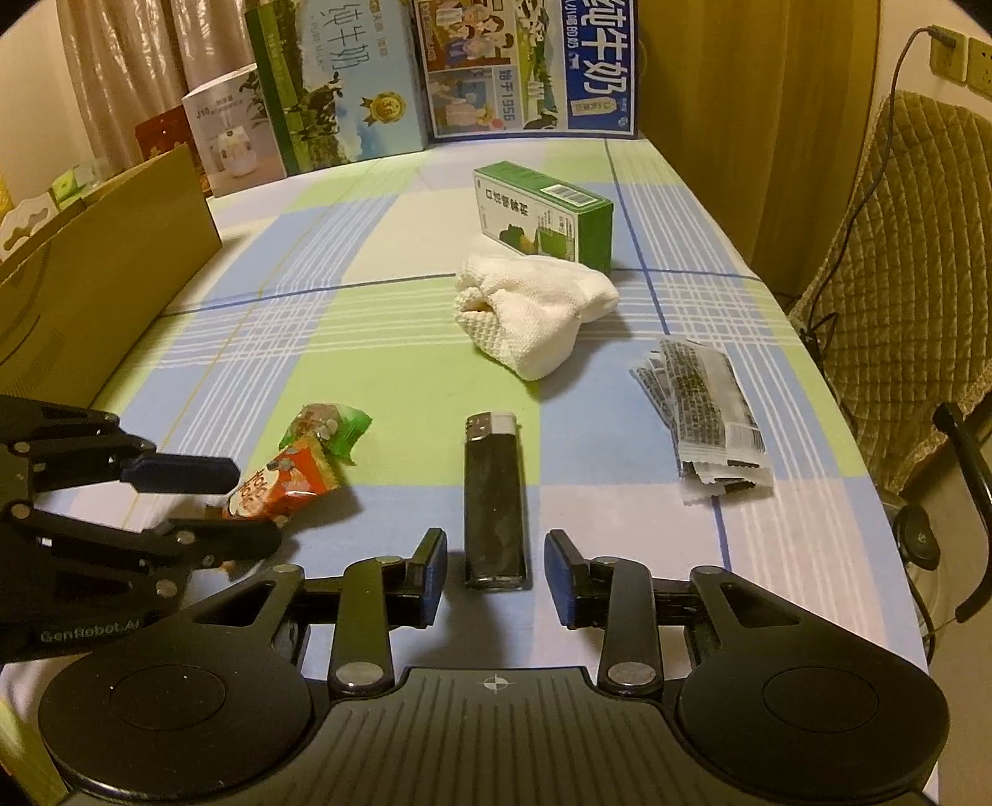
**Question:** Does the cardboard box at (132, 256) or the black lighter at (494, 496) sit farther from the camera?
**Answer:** the cardboard box

